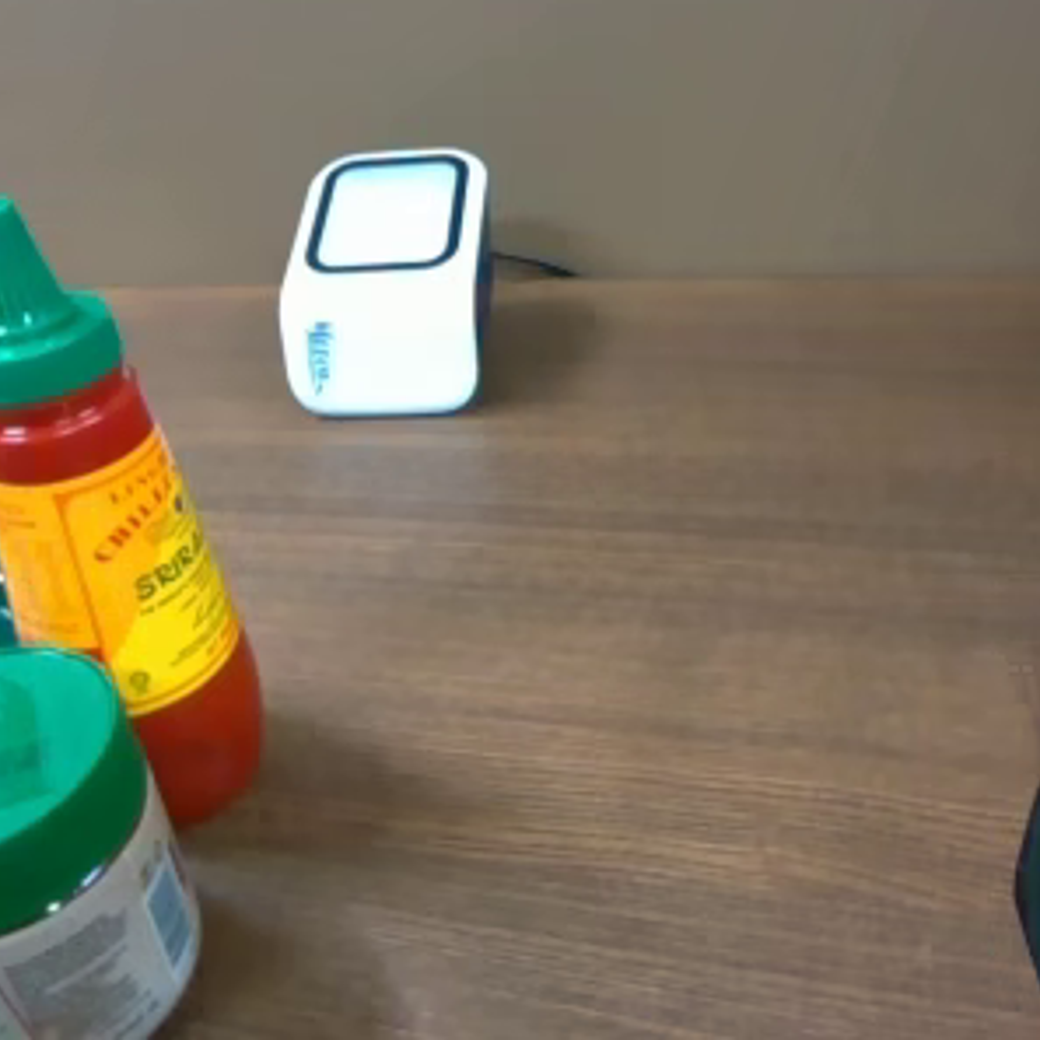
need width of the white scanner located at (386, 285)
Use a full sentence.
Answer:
The width across the white scanner located at (386, 285) works out to 94 mm.
